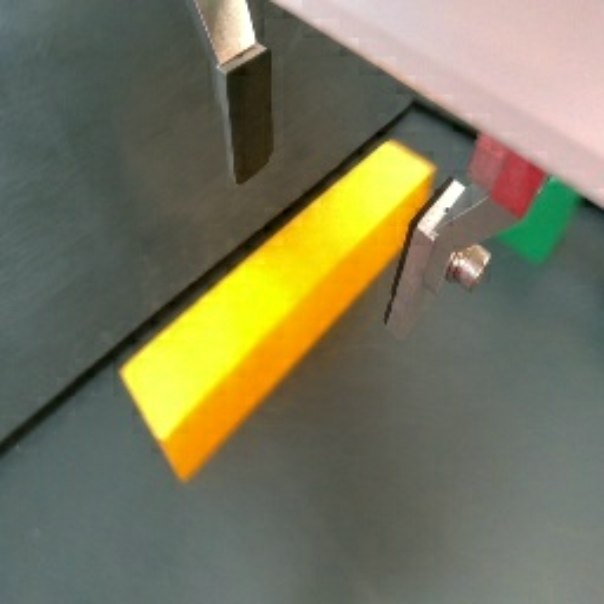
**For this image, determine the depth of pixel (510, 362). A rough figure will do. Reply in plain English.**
It's roughly 8 inches from the lens.

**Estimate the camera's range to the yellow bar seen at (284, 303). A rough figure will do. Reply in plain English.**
Looks like 7 inches.

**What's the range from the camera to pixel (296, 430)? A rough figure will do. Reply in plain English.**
About 8 inches from the camera.

